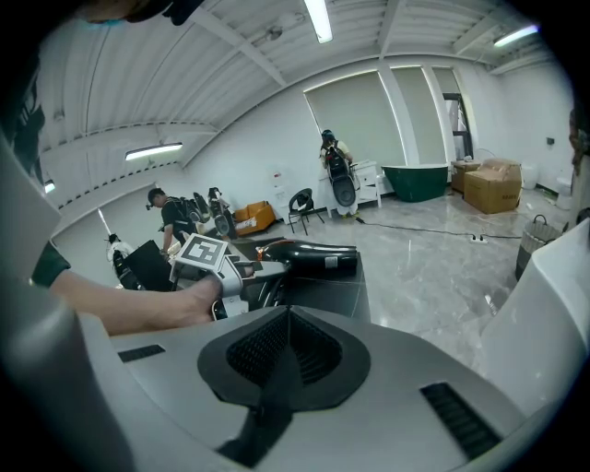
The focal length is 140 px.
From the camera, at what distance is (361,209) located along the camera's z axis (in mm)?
2362

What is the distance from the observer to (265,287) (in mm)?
253

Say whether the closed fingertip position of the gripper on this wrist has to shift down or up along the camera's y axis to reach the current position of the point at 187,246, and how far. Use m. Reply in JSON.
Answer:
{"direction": "up", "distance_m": 0.037}

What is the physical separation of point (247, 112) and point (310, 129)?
148.8 cm

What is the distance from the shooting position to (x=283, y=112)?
90.31 inches

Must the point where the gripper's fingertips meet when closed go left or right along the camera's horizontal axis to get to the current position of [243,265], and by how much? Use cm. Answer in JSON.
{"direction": "left", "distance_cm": 7.4}

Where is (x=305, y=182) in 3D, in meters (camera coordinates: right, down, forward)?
(0.278, -1.169, 2.889)

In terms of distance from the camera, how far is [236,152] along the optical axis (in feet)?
9.596

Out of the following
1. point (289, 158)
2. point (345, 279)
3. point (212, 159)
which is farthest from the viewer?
point (212, 159)

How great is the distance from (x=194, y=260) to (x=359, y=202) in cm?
252.7

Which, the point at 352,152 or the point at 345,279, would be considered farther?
the point at 352,152

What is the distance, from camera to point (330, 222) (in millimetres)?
2395

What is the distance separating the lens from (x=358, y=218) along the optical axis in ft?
6.662

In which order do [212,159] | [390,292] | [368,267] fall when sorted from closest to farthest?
[390,292] → [368,267] → [212,159]

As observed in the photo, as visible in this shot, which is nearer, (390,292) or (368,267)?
(390,292)

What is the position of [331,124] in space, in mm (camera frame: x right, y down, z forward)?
(759, -2186, 2265)

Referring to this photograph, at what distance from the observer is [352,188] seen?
1.903m

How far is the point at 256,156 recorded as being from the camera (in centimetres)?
287.4

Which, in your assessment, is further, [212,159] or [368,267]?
[212,159]

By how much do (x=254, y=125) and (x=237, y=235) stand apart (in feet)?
8.482

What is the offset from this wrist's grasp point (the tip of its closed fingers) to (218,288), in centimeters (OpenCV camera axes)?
(-9.6, 2.0, 7.0)

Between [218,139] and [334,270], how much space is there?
13.292 feet

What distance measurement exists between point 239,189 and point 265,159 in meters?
1.047

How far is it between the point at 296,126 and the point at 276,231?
2231 mm

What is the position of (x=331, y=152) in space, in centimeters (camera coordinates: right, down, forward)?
(55.3, -119.8, 178.7)

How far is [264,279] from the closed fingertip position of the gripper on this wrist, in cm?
14.1

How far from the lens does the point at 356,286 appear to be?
258mm
